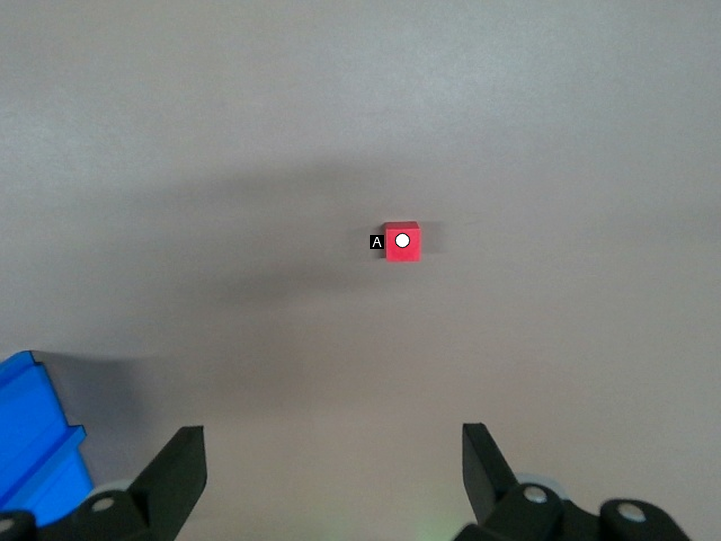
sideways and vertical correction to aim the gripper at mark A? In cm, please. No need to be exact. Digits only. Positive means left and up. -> (-5, 6)
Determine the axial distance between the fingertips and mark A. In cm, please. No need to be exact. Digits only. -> 30
